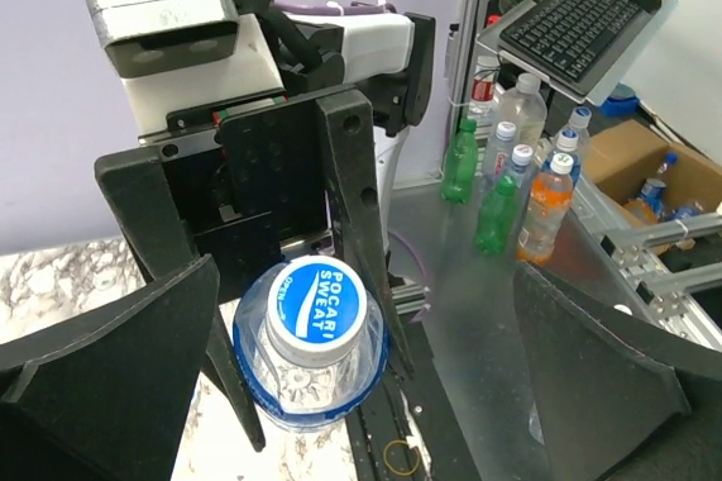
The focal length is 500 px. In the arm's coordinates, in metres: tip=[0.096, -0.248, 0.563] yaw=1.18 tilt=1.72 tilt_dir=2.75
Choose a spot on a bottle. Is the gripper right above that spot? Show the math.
Bottle: pixel (310, 334)
Spot straight below the gripper: (363, 293)
Offset right in the picture ≈ -0.015 m
Offset up in the picture ≈ -0.014 m
Picture right, in the arm's axes = (cos(yaw), sin(yaw)) = (cos(1.18), sin(1.18)) = (0.381, 0.925)
Picture up, in the arm's axes = (-sin(yaw), cos(yaw)) = (-0.925, 0.381)
Move = offset right × picture right + offset up × picture up = -0.015 × (0.381, 0.925) + (-0.014) × (-0.925, 0.381) = (0.007, -0.019) m
New position = tip + move = (0.096, -0.248) + (0.007, -0.019) = (0.103, -0.267) m
Length of the move = √(0.007² + (-0.019)²) = 0.02025 m
Lined up (within 0.02 m)? 0.02025 ≥ 0.02, so no
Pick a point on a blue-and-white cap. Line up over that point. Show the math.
Blue-and-white cap: pixel (319, 298)
Spot straight below the gripper: (363, 293)
Offset right in the picture ≈ -0.013 m
Offset up in the picture ≈ -0.003 m
Picture right, in the arm's axes = (cos(yaw), sin(yaw)) = (cos(1.18), sin(1.18)) = (0.381, 0.925)
Picture up, in the arm's axes = (-sin(yaw), cos(yaw)) = (-0.925, 0.381)
Move = offset right × picture right + offset up × picture up = -0.013 × (0.381, 0.925) + (-0.003) × (-0.925, 0.381) = (-0.002, -0.013) m
New position = tip + move = (0.096, -0.248) + (-0.002, -0.013) = (0.094, -0.261) m
Length of the move = √((-0.002)² + (-0.013)²) = 0.013 m
Lined up before moving (within 0.02 m)? 0.013 < 0.02, so yes
